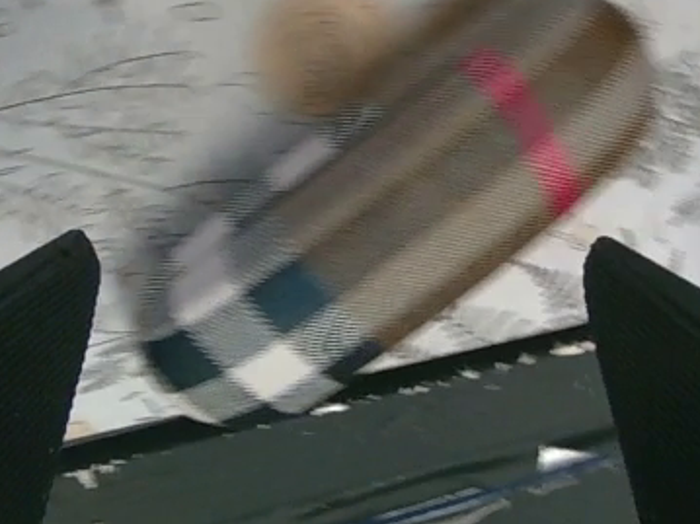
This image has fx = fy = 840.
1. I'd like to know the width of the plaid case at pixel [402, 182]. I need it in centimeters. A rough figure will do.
About 6 cm
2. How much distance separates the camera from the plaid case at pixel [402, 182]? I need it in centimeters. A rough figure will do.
About 20 cm
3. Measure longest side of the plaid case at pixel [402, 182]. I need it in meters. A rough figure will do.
About 0.15 m
